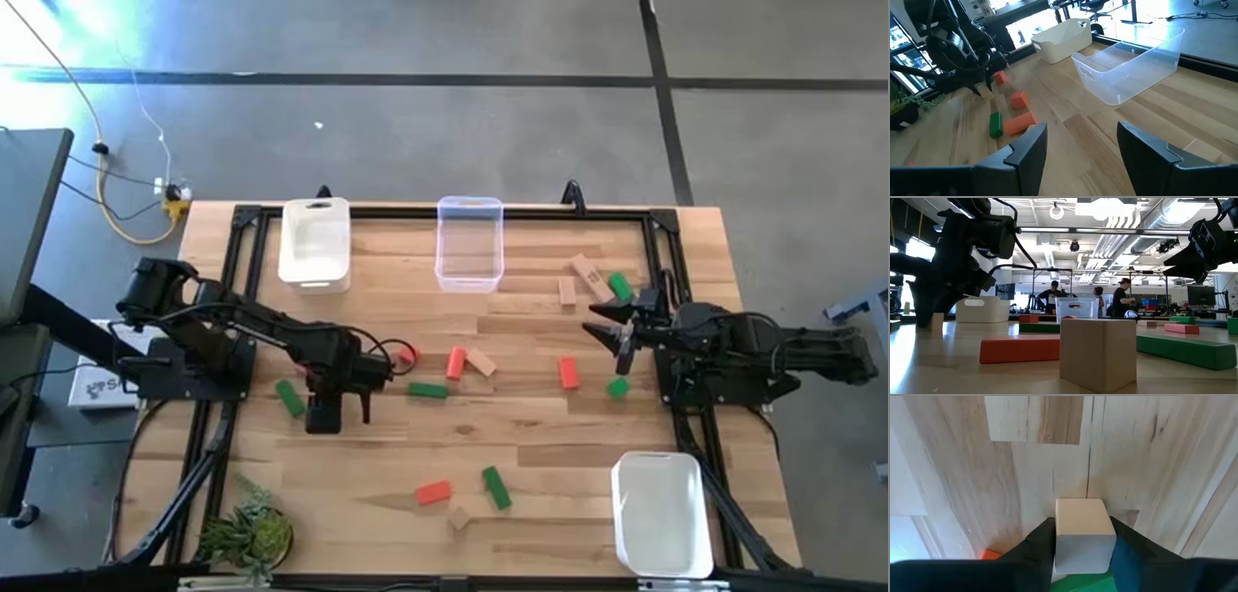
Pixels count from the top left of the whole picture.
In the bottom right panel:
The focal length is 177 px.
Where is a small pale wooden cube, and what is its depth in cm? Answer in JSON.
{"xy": [1085, 534], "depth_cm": 8.2}
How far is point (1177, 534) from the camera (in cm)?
12.8
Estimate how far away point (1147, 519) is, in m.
0.12
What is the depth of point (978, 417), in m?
0.08
